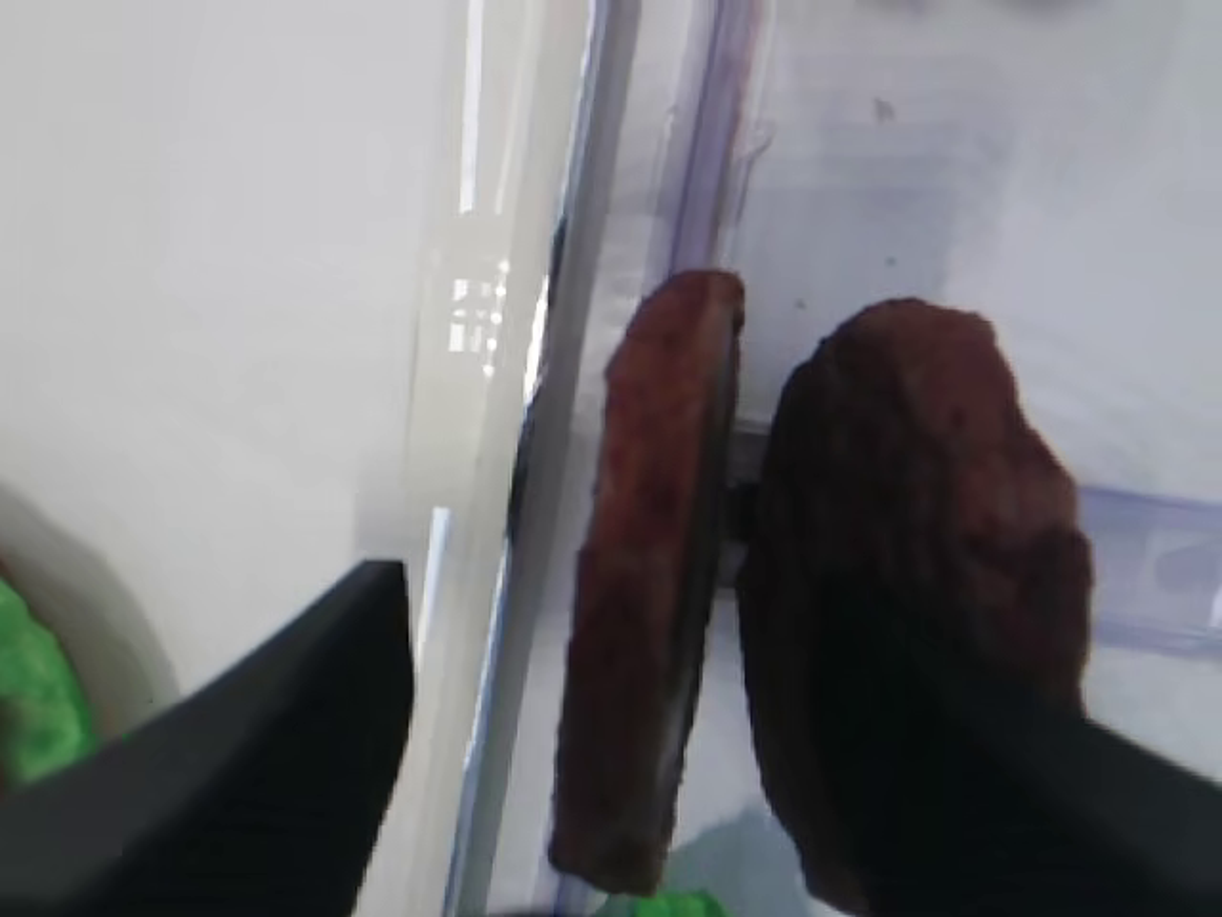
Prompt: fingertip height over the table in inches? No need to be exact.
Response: The drop is 3 inches.

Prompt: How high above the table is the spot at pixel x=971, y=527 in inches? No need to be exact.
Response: It's 4 inches up.

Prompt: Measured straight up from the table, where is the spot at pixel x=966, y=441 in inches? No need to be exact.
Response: It's 3 inches up.

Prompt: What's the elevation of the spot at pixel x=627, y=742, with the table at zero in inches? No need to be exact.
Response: Its height is 4 inches.

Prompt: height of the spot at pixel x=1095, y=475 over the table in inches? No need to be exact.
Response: Its height is 0 inches.

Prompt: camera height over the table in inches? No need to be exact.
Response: It's 7 inches up.

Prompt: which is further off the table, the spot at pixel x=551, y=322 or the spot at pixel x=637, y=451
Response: It's the spot at pixel x=637, y=451.

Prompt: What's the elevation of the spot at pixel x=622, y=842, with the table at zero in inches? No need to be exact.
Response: It's 3 inches up.

